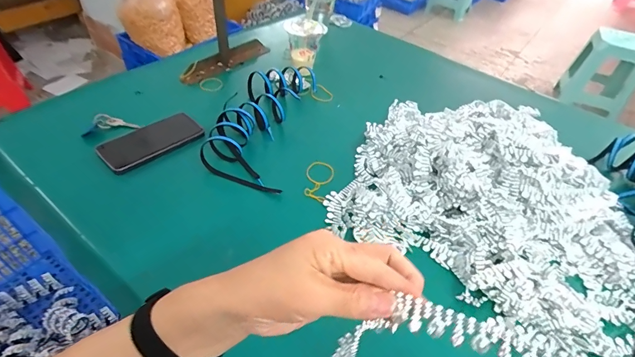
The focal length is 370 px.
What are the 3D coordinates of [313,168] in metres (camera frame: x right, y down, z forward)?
(-0.007, -0.018, 0.640)

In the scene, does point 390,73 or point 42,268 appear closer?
point 390,73

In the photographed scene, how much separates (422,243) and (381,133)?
19.9 cm

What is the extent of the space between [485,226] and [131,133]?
1.995 feet

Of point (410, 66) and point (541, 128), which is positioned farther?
point (410, 66)

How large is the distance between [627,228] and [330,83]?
1.956ft

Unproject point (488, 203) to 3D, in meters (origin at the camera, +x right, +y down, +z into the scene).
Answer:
(0.247, 0.036, 0.526)

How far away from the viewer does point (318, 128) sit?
2.608ft

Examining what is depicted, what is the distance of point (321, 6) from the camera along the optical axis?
95.7 cm

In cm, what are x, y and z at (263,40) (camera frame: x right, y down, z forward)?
(-14.1, -36.2, 96.0)

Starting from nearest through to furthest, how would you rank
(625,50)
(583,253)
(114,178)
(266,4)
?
(583,253), (114,178), (625,50), (266,4)

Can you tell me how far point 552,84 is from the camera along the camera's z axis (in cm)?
241.8

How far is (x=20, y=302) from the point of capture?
1.09 meters

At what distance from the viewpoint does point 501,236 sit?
50.6cm

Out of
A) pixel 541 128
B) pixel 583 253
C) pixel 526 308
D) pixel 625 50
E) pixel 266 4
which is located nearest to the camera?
pixel 526 308

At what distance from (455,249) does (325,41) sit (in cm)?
72.9

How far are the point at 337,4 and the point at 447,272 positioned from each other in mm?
2331

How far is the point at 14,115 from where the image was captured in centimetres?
64.5

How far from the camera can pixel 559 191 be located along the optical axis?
0.57m

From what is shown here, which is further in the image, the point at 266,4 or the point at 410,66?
the point at 266,4

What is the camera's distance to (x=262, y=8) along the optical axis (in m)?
2.49

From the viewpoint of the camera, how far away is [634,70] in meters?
2.00

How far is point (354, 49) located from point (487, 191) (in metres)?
0.56
